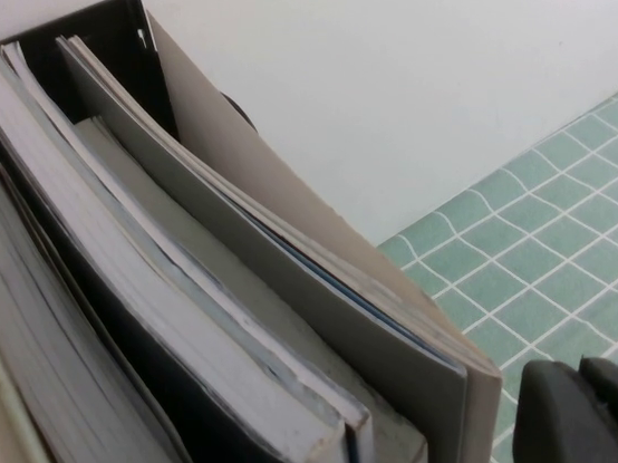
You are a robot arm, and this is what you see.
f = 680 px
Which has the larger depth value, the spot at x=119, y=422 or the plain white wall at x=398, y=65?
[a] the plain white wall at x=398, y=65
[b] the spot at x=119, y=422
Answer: a
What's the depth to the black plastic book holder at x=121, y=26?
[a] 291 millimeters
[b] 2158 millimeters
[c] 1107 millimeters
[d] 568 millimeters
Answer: a
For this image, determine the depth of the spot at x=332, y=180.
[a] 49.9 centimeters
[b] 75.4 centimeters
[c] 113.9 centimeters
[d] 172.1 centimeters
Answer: a
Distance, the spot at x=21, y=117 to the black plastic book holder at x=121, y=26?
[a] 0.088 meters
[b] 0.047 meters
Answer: a
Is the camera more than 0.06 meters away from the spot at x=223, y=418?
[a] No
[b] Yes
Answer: b
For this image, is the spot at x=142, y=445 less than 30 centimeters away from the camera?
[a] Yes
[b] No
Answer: a
